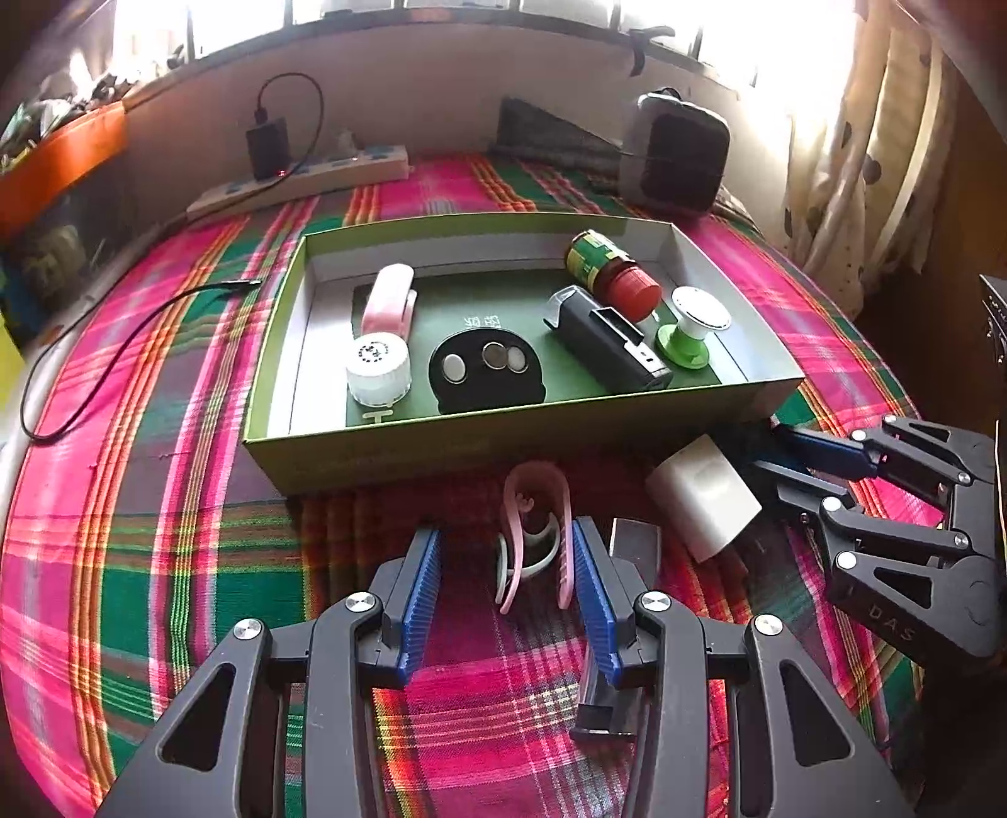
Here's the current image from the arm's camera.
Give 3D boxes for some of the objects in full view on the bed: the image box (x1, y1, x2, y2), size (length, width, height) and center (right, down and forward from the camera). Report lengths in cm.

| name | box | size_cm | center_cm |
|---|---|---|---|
| white cylinder | [346, 332, 411, 408] | [2.5, 2.4, 2.2] | [-5.0, -1.4, 15.5] |

